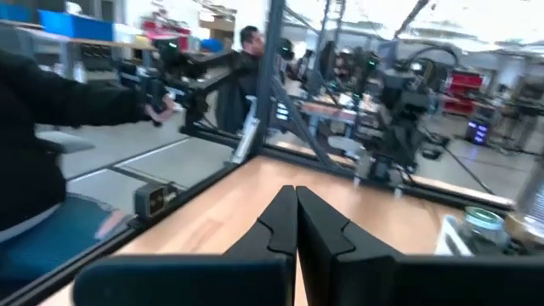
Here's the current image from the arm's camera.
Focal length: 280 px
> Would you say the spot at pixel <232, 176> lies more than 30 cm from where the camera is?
yes
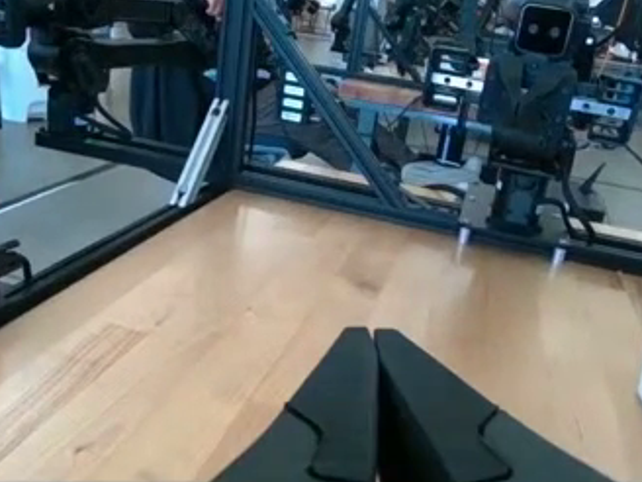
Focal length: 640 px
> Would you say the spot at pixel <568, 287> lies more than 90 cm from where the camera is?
no
